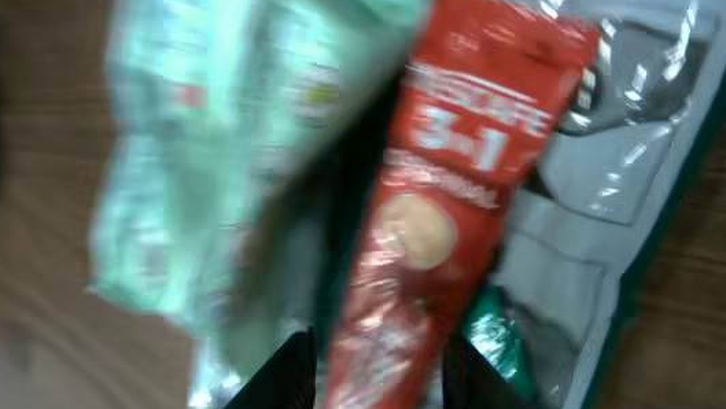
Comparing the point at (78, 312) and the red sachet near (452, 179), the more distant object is the point at (78, 312).
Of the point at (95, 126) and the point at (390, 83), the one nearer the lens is the point at (390, 83).
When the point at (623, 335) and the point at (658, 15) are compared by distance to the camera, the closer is the point at (658, 15).
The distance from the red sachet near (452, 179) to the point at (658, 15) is five centimetres.
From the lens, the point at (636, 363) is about ten centimetres away.
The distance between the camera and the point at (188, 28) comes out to ten centimetres.
